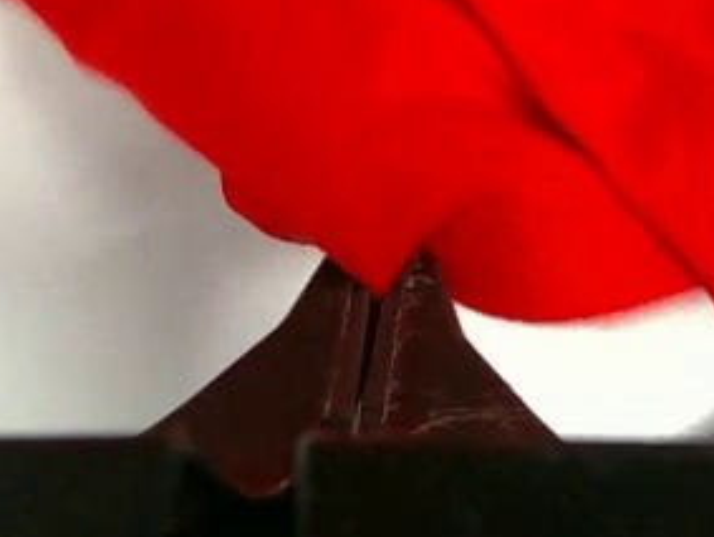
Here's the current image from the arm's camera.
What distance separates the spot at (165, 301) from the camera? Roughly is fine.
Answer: Approximately 9 inches.
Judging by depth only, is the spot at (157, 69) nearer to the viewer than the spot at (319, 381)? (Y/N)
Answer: N
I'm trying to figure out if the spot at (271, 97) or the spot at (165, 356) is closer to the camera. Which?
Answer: It looks like the spot at (271, 97) is nearer.
